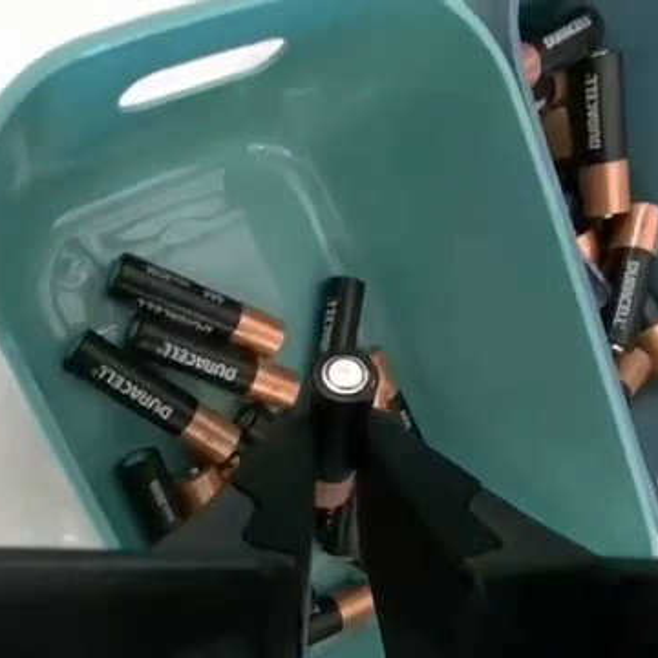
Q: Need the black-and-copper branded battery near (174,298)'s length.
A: 43 millimetres
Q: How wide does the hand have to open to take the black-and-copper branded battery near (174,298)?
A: 10 millimetres
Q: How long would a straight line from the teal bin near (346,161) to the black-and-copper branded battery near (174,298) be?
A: 55 millimetres
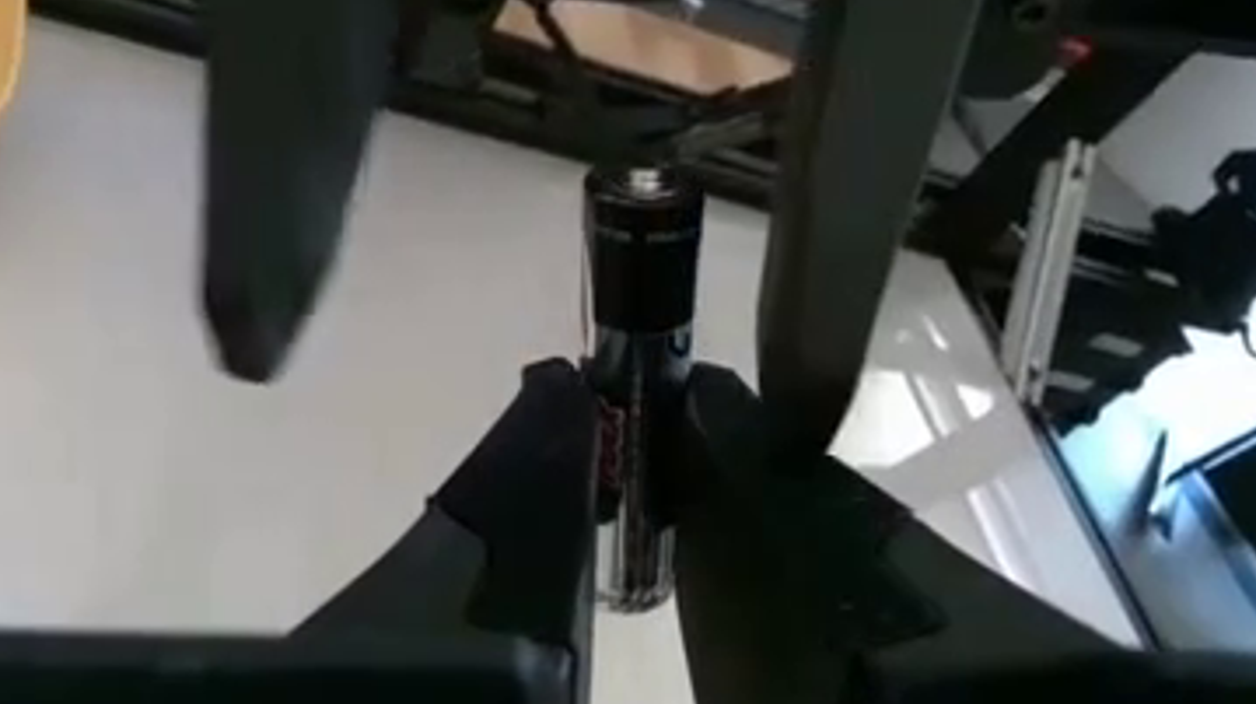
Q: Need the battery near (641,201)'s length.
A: 40 millimetres
